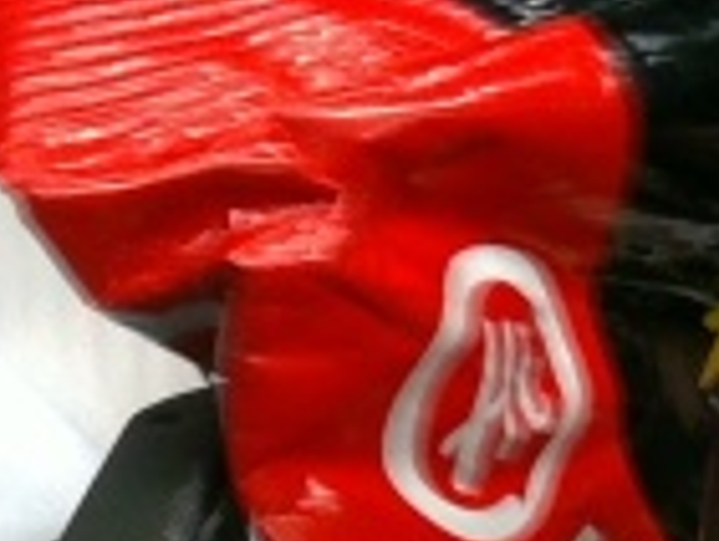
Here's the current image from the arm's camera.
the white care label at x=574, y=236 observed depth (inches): White care label not found
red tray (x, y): Not in this picture
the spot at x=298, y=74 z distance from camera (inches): 3.7
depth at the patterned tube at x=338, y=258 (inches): Can't see any patterned tube
